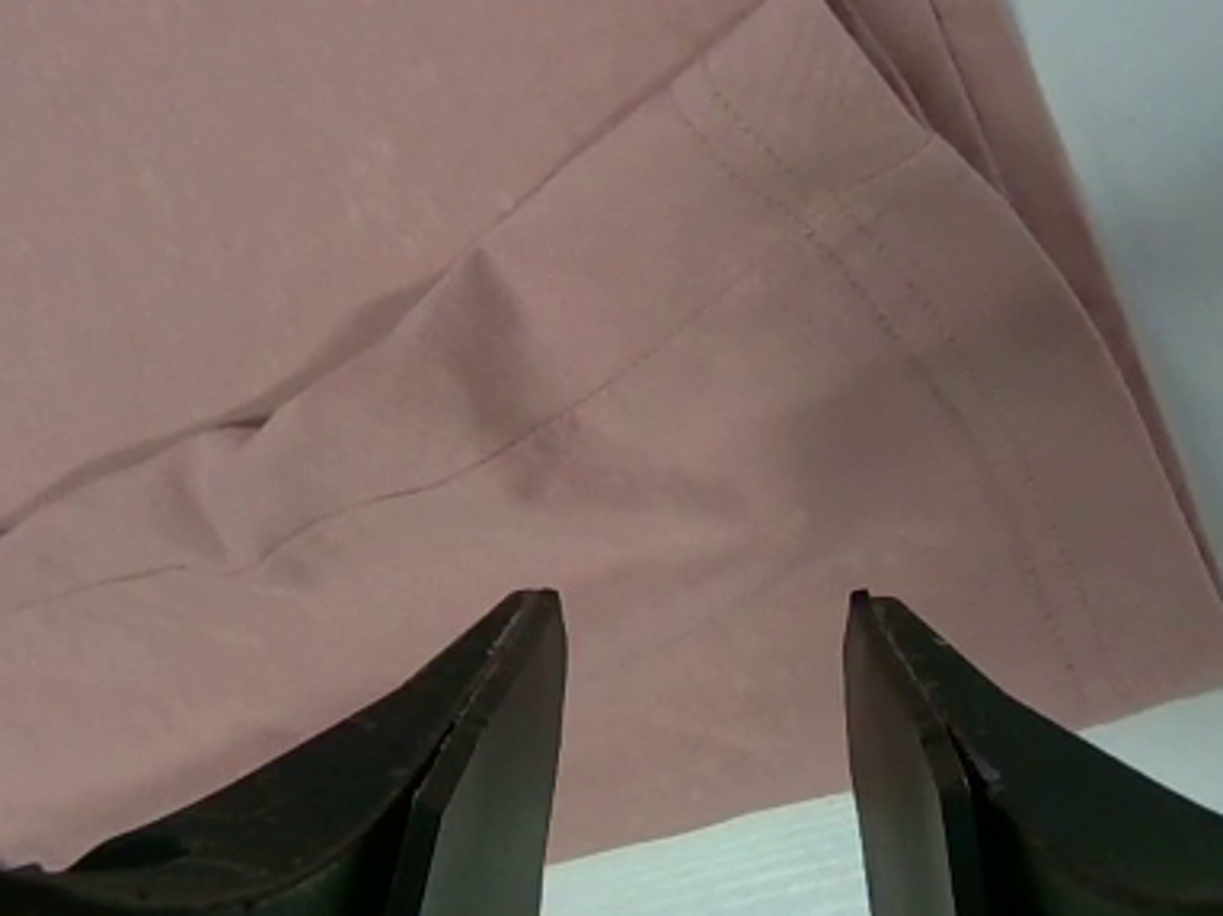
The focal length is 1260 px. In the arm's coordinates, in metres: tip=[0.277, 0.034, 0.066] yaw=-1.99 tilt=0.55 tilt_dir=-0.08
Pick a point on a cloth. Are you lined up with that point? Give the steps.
Cloth: pixel (314, 180)
Going straight down, the gripper lands at: (782, 442)
Error right in the image ≈ -0.080 m
Error up in the image ≈ 0.041 m
Image right, in the arm's axes = (cos(yaw), sin(yaw)) = (cos(-1.99), sin(-1.99)) = (-0.407, -0.913)
Image up, in the arm's axes = (-sin(yaw), cos(yaw)) = (0.913, -0.407)
Move = error right × image right + error up × image up = -0.080 × (-0.407, -0.913) + 0.041 × (0.913, -0.407) = (0.070, 0.056) m
New position = tip + move = (0.277, 0.034) + (0.070, 0.056) = (0.347, 0.090) m
Distance to move = √(0.070² + 0.056²) = 0.090 m
Lined up (within 0.02 m)? 0.090 ≥ 0.02, so no
